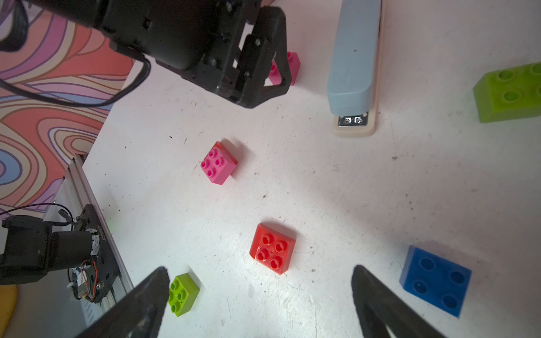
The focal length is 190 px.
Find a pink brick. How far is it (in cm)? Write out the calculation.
Position in the image: (218, 164)
Endpoints: (206, 155), (230, 173)
Apparent span = √((230 − 206)² + (173 − 155)²) = 30 px
Real span ≈ 3.8 cm
Depth = focal length × real span ÷ apparent span = 190 × 3.8 ÷ 30 = 24.1 cm
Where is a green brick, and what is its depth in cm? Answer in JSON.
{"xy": [183, 290], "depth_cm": 24.2}
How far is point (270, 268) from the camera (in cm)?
19.5
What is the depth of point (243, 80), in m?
0.148
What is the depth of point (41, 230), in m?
0.311
